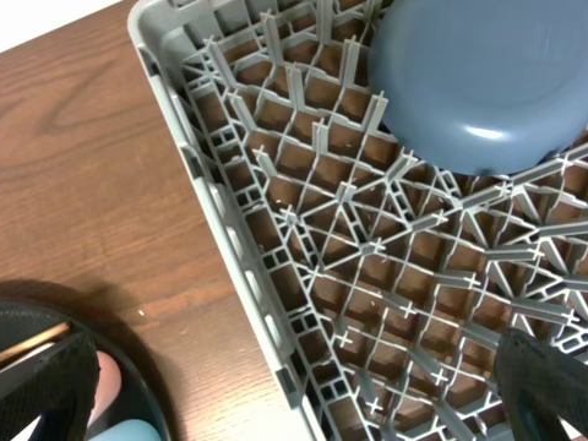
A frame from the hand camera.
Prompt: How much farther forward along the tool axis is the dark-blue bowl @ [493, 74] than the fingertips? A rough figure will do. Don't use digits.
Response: Two hundred fifty-five millimetres.

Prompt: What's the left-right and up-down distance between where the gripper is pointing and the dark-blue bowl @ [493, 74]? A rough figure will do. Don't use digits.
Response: One hundred fifty-four millimetres to the right and forty-six millimetres up.

